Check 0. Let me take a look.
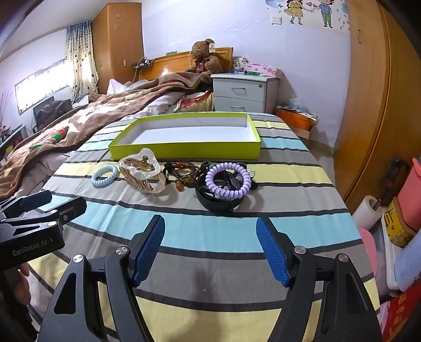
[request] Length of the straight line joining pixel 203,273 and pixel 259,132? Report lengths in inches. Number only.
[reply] 12.4
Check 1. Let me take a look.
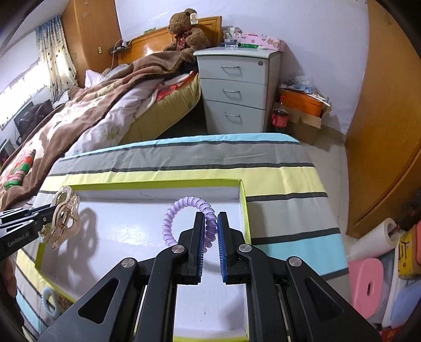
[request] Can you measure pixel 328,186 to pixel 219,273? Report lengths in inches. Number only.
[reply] 35.5
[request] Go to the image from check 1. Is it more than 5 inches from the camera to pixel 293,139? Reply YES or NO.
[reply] YES.
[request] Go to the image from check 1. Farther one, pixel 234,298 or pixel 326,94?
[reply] pixel 326,94
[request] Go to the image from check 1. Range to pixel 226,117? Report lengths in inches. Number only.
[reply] 36.3
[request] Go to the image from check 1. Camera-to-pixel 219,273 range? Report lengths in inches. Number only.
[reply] 5.2
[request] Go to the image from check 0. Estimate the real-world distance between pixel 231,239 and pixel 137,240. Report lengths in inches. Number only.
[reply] 4.0
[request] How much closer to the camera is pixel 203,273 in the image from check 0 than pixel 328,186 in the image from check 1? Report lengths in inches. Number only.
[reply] 24.0
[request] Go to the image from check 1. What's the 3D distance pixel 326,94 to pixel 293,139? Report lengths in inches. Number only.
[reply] 40.5
